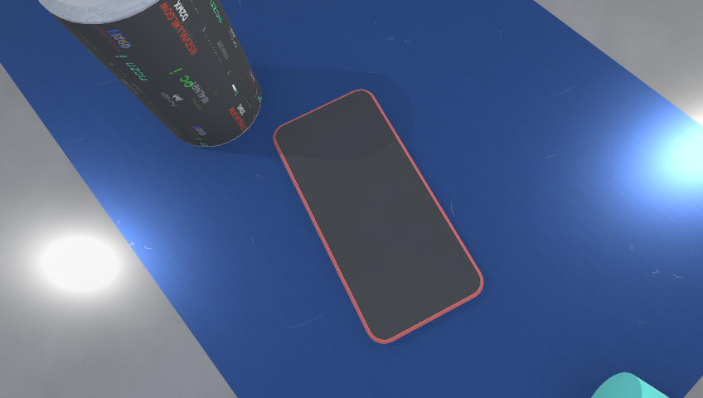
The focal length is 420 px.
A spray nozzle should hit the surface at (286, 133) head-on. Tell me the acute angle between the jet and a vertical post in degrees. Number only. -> 0
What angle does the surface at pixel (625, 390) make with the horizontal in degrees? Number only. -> 90
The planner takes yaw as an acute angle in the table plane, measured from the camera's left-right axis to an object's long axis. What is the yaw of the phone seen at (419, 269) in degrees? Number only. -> 63
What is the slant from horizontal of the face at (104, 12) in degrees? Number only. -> 45
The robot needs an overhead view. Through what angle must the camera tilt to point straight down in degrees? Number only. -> 18
